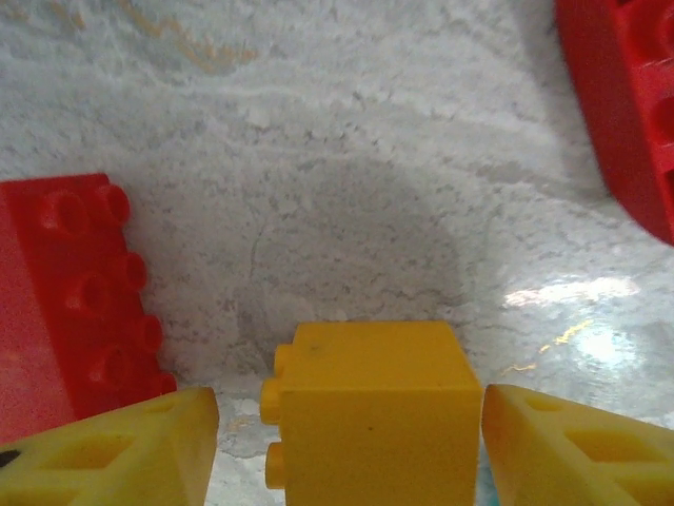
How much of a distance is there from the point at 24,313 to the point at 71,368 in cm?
1.3

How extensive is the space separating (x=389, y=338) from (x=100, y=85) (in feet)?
0.292

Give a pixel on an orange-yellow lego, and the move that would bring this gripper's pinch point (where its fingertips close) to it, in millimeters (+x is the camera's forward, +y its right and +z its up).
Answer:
[369,406], offset (-16, 4, 7)

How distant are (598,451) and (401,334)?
44 mm

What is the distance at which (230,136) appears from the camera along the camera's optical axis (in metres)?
0.097

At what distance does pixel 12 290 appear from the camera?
0.074m

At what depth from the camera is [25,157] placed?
9.9 cm

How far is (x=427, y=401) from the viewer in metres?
0.076

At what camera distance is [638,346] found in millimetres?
107

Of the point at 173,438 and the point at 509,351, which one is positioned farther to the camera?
the point at 509,351

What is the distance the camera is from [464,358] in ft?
0.283

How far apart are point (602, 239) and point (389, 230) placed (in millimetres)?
52

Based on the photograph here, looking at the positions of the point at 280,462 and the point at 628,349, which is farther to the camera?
the point at 628,349

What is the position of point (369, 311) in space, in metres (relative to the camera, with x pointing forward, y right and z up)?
(0.106, 0.007, -0.015)

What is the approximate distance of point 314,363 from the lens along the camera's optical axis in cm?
8.6

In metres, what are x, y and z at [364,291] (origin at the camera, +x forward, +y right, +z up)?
(0.105, 0.006, -0.010)

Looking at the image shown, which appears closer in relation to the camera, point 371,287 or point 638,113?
point 638,113

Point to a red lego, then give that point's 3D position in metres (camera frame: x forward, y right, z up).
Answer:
(74, 295), at (0.079, -0.052, -0.008)

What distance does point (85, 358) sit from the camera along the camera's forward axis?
0.083 meters
